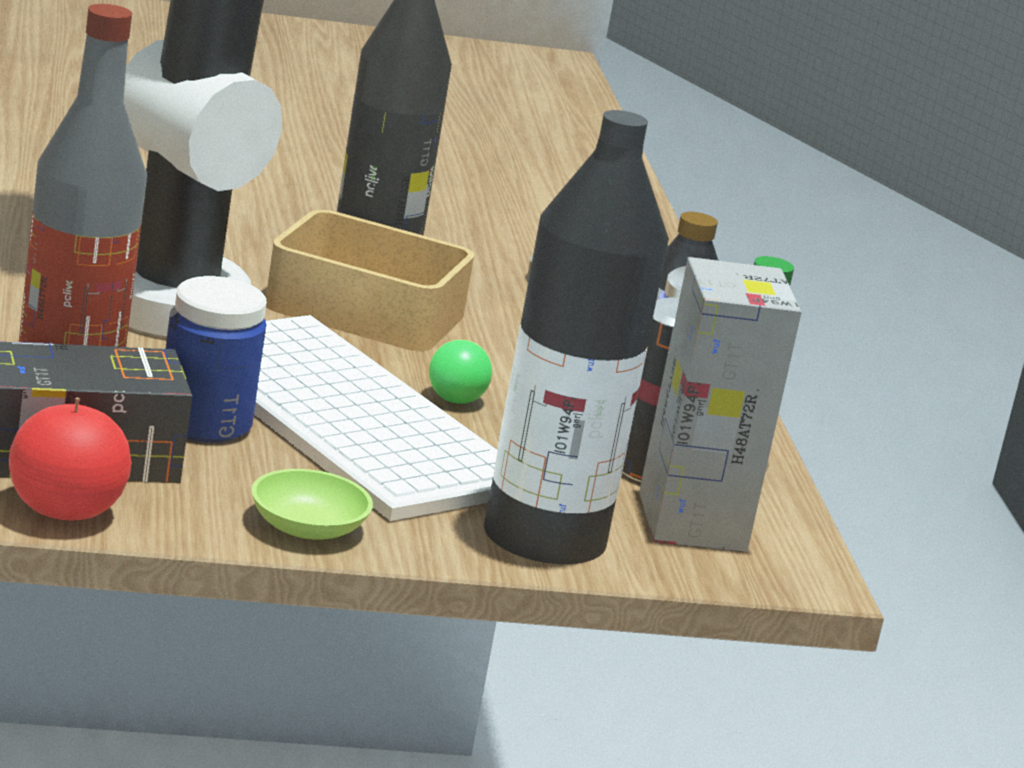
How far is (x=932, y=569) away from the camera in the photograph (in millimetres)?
4118

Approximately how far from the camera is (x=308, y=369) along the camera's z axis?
2115 mm

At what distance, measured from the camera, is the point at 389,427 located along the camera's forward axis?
2.040 m

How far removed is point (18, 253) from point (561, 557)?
23.65 inches

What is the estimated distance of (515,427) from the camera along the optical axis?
6.238 feet

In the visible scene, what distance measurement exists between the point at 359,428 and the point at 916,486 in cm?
247.1

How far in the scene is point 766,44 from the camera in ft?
19.569

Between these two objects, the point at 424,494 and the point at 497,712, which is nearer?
the point at 424,494

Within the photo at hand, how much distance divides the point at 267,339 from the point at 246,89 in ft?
0.640

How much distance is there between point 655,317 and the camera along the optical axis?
2017 millimetres

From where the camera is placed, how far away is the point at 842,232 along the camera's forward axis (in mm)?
5426

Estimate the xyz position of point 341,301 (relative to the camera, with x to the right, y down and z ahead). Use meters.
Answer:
(-0.136, -0.066, 2.224)

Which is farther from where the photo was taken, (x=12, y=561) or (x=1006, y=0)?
(x=1006, y=0)

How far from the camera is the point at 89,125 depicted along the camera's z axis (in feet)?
6.262

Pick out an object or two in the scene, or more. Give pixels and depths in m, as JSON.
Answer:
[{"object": "ball", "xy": [460, 371], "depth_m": 2.112}, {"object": "bowl", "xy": [311, 503], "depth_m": 1.933}]

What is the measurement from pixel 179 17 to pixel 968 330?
10.342ft

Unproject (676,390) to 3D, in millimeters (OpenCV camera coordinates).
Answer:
(116, 5, 1961)

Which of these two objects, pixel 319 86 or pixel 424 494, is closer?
pixel 424 494
